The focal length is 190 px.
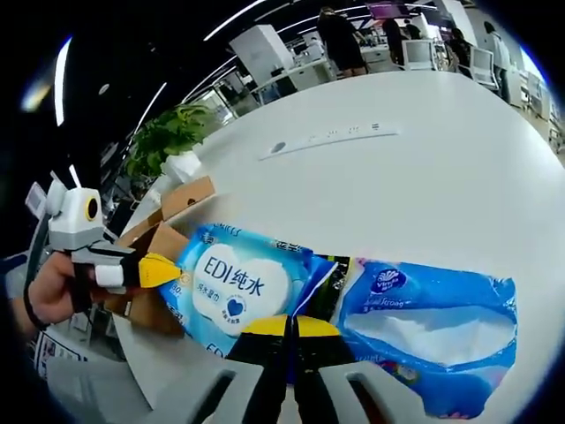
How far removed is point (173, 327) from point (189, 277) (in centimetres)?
11.3

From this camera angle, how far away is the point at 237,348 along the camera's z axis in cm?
6.9

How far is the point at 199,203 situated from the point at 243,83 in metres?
5.694

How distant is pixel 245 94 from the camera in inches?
173.06

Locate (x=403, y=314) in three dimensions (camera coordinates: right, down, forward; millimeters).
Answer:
(57, 44, 75)

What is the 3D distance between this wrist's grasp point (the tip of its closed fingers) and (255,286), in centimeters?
4.1

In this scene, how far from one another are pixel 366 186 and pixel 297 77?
308.8cm

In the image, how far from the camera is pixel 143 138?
1.369 feet

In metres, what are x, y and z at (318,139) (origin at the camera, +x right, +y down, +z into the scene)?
(0.056, -0.177, 0.342)

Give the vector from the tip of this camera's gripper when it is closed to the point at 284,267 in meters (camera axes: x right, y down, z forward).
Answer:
(-0.016, -0.025, 0.010)

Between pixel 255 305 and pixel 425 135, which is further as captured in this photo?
pixel 425 135

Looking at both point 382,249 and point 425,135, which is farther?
point 425,135

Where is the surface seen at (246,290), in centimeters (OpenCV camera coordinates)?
(-3.5, 5.0, 13.9)

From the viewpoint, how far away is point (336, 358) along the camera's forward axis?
6.3 centimetres

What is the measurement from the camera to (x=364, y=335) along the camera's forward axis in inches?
3.15

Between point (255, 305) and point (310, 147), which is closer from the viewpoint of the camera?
point (255, 305)

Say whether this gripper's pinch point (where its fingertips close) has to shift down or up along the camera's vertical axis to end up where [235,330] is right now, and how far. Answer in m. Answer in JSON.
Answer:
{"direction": "down", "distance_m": 0.025}

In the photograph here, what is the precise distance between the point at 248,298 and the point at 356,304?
8.2 centimetres

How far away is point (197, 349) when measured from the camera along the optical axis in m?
0.185

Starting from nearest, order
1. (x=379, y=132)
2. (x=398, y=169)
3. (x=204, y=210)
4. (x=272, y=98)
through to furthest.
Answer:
(x=398, y=169) < (x=379, y=132) < (x=204, y=210) < (x=272, y=98)

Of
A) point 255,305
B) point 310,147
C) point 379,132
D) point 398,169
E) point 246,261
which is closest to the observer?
point 255,305

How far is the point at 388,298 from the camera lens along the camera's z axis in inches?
3.24

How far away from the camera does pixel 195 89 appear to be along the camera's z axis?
4106mm

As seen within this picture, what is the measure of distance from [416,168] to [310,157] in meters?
0.181

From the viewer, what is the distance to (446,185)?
15.8cm

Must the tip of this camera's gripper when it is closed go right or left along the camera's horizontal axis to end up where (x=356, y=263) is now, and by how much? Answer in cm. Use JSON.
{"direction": "right", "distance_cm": 3.5}
